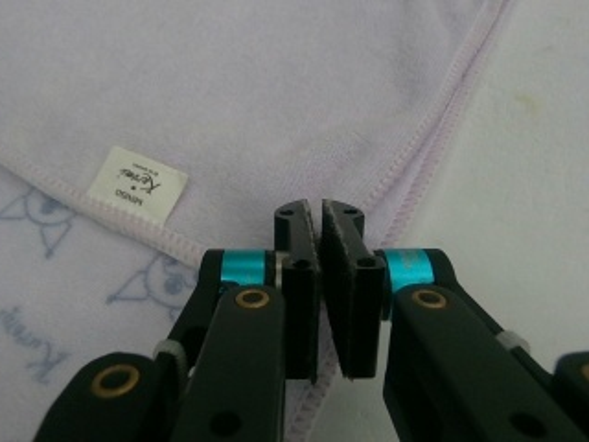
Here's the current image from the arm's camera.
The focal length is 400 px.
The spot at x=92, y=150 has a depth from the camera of 141 millimeters.
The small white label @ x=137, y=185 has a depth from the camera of 133 millimeters.
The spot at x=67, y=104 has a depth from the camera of 152 millimeters.
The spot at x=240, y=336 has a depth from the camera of 61 millimeters.
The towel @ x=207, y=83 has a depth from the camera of 156 millimeters.
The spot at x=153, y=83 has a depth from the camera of 157 millimeters.
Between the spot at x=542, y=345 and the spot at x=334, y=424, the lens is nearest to the spot at x=334, y=424.
